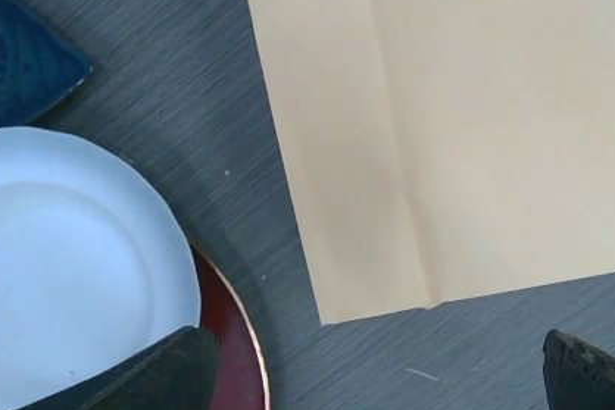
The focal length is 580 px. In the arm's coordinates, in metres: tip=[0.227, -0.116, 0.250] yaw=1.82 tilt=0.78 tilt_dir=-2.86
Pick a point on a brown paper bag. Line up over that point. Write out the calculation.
Brown paper bag: at (552, 102)
Spot straight below the gripper: (390, 279)
Gap right in the picture ≈ 0.073 m
Gap up in the picture ≈ 0.081 m
Picture right, in the arm's axes = (cos(yaw), sin(yaw)) = (cos(1.82), sin(1.82)) = (-0.247, 0.969)
Picture up, in the arm's axes = (-sin(yaw), cos(yaw)) = (-0.969, -0.247)
Move = gap right × picture right + gap up × picture up = 0.073 × (-0.247, 0.969) + 0.081 × (-0.969, -0.247) = (-0.097, 0.051) m
Goal = tip + move = (0.227, -0.116) + (-0.097, 0.051) = (0.130, -0.065) m
Distance to move = √((-0.097)² + 0.051²) = 0.110 m
Lined up before moving (within 0.02 m)? 0.110 ≥ 0.02, so no
